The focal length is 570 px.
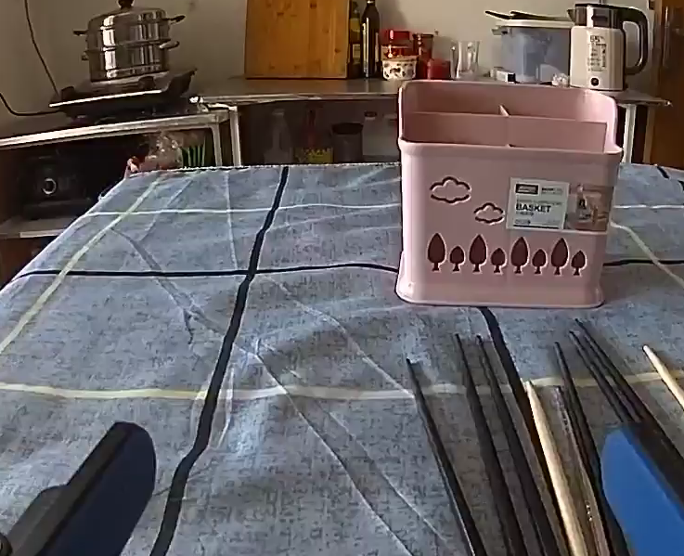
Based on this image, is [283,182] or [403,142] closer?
[403,142]

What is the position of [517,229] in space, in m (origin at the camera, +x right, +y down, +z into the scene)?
(0.114, -0.031, 0.359)

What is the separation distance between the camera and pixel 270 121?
1.599m

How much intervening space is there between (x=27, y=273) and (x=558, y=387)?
0.424 m

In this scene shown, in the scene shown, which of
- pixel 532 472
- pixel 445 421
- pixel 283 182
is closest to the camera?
pixel 532 472

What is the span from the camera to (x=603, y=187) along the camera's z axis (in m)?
0.336

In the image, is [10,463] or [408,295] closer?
[10,463]

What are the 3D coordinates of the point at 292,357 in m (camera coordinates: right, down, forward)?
(-0.028, 0.045, 0.323)

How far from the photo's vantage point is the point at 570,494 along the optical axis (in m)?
0.219

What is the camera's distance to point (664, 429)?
24.8 centimetres

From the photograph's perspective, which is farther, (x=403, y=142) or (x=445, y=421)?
(x=403, y=142)

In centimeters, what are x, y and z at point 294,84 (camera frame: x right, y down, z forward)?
(-13.5, -53.5, 151.8)

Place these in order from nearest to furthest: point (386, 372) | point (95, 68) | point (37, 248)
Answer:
point (386, 372) → point (95, 68) → point (37, 248)

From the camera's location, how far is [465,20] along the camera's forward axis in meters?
1.608

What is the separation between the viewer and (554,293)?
1.217 ft

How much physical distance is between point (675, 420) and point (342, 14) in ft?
5.080

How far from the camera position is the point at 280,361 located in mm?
321

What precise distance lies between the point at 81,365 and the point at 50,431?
0.204ft

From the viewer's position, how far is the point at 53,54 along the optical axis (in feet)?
5.272

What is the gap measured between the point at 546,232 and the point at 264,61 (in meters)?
1.439

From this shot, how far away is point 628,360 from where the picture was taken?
0.307 m

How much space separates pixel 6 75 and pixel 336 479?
1.634 m

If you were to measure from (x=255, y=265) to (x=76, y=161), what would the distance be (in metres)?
1.237
